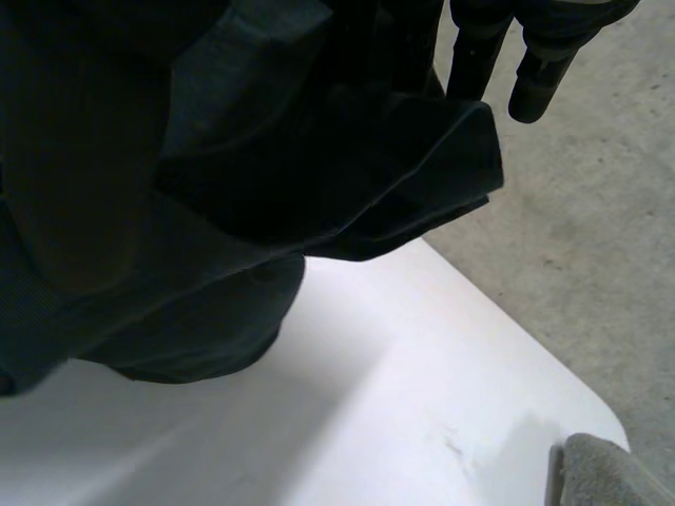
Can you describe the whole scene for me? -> A large piece of dark fabric fills the upper left and hangs over a white table with a rounded corner. Black gripper fingers poke in at the top, and a grey, fuzzy-looking item sits at the table's edge in the lower right. Beyond the table is a speckled grey-beige floor.
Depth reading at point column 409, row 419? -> That's 0.346 meters.
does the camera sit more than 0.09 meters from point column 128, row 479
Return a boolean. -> True
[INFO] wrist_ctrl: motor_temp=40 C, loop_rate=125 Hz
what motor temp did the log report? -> 40 C
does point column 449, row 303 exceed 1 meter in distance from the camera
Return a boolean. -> False
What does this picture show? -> A close view of dark fabric over a white table, with black gripper fingers at the top and a plain floor beyond.
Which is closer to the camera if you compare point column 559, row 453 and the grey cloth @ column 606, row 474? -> Pretty sure it's the grey cloth @ column 606, row 474.
